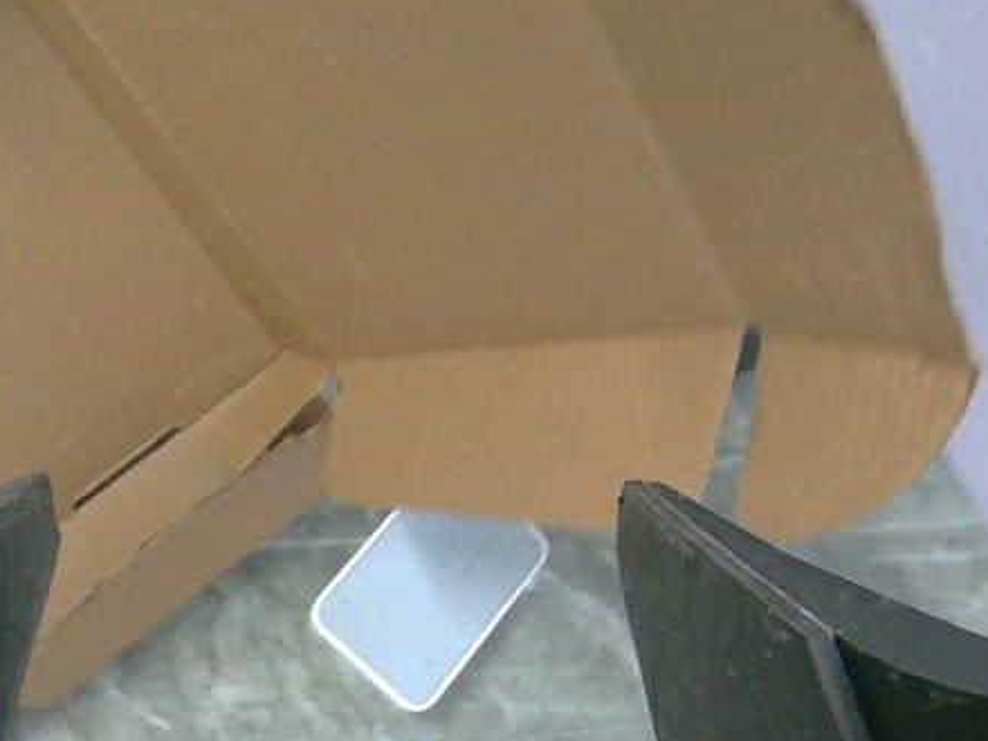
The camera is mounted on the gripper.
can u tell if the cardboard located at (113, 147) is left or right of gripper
left
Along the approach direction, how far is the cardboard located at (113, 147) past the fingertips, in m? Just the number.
0.268
